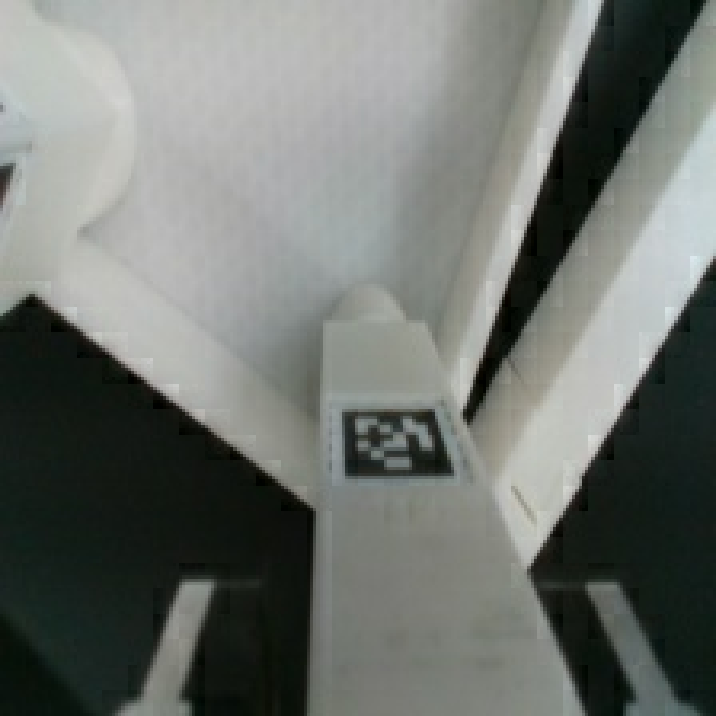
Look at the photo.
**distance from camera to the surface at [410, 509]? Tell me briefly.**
The distance between the lens and the surface at [410, 509] is 8 centimetres.

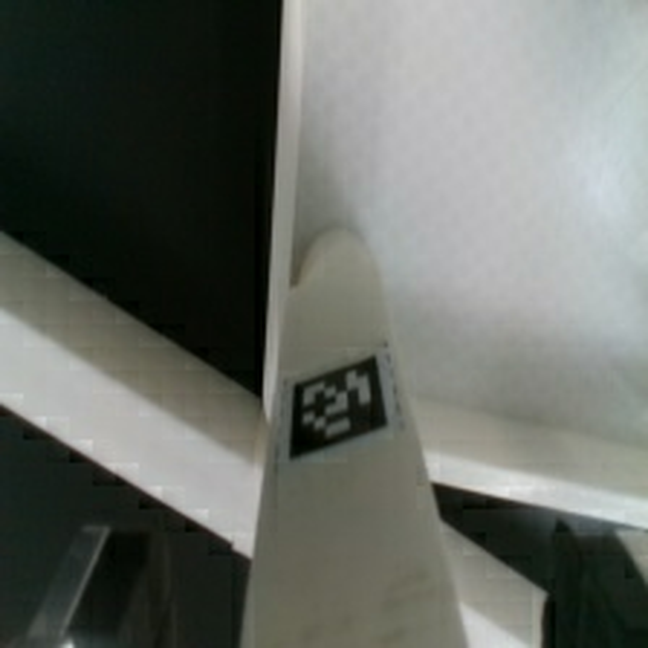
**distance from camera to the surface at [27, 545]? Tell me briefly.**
The distance between the lens and the surface at [27, 545] is 20 centimetres.

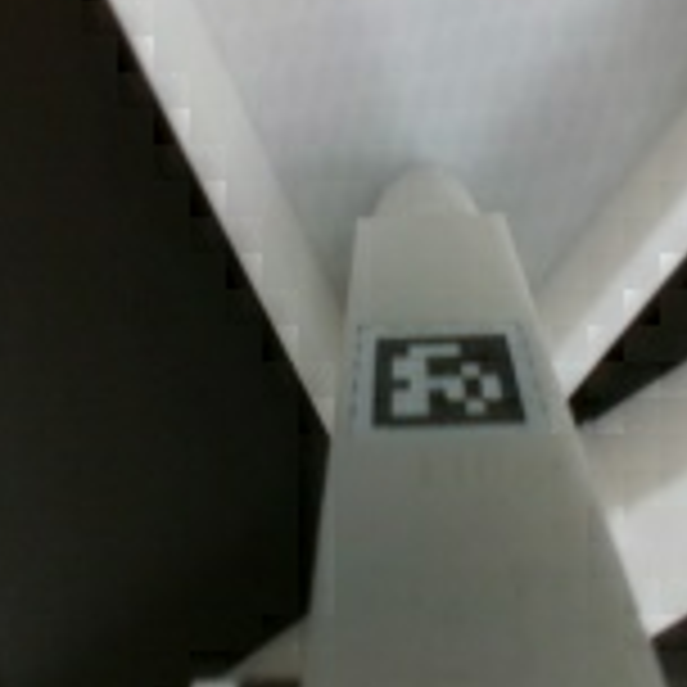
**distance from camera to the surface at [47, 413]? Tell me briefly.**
The distance between the lens and the surface at [47, 413] is 19 centimetres.

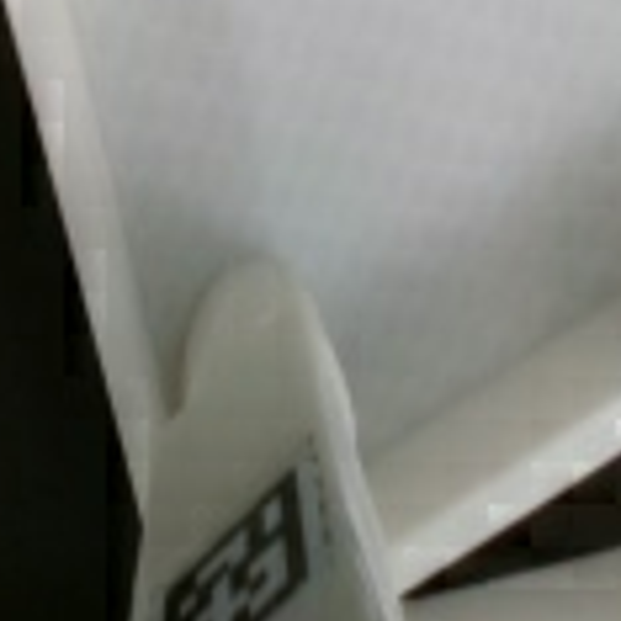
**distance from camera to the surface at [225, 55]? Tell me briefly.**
The distance between the lens and the surface at [225, 55] is 17 centimetres.

